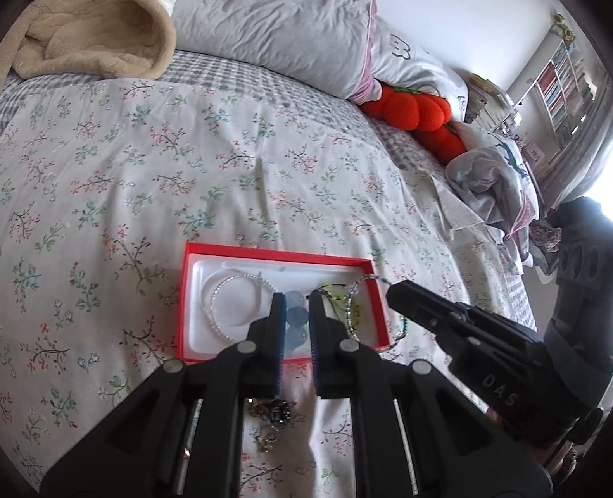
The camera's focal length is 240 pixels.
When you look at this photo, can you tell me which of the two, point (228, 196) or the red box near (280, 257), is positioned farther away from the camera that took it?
point (228, 196)

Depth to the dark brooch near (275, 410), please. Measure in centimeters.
17.0

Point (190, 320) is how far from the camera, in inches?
6.2

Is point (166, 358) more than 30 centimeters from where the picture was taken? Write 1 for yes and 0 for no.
0

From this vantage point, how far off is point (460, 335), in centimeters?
9.7

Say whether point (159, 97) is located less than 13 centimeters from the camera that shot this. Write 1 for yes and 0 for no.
0

